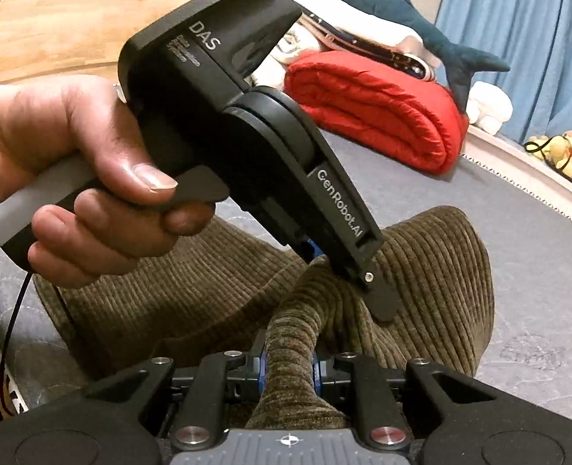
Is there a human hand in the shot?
Yes, on the left.
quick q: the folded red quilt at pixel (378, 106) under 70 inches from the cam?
yes
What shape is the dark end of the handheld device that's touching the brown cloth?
It has a rounded tip.
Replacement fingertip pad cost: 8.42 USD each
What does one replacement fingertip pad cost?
One replacement fingertip pad costs 8.42 USD.
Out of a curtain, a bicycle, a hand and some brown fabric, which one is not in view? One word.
Bicycle
